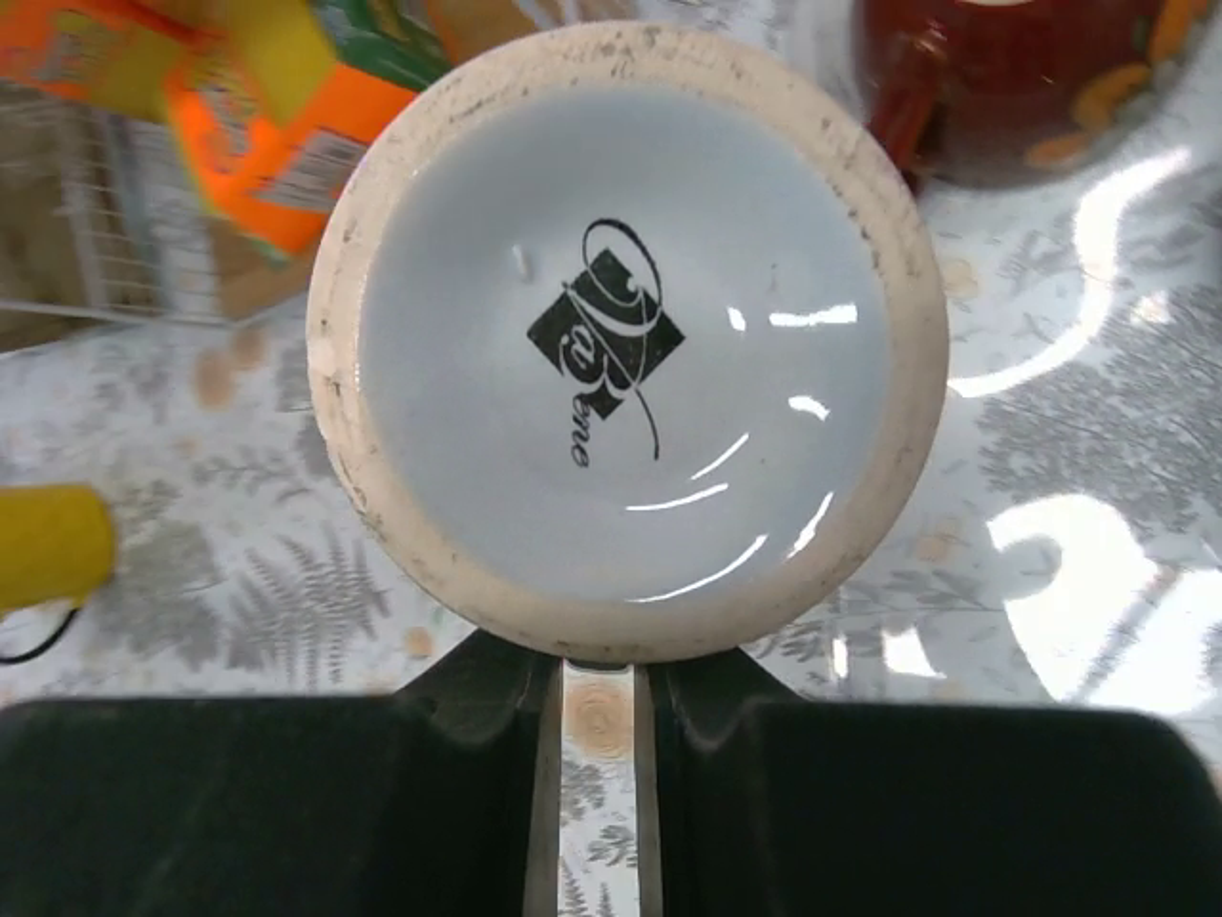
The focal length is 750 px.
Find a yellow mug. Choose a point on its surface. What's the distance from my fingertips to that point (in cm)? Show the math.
Where the fingertips would meet: pixel (604, 563), depth: about 14.9 cm
Yellow mug: pixel (58, 533), depth: about 50.5 cm
Forward = object depth - fingertip depth = 50.5 - 14.9 = 35.6 cm
Right of the fingertips: about -37.5 cm
Down from the fingertips: about 2.6 cm
Total distance = sqrt(forward^2 + right^2 + down^2) = sqrt(35.6^2 + (-37.5)^2 + 2.6^2) = 51.8 cm
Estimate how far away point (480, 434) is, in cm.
8.0
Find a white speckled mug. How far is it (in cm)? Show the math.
Position in the image: (631, 306)
Edge pixels: (310, 342), (946, 342)
Size in pixels = 946 - 310 = 636 px
Real size: about 6.7 cm
Depth = focal length * real size / size in pixels = 750 * 6.7 / 636 = 7.9 cm
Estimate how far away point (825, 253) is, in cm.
7.8
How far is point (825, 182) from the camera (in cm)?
7.7
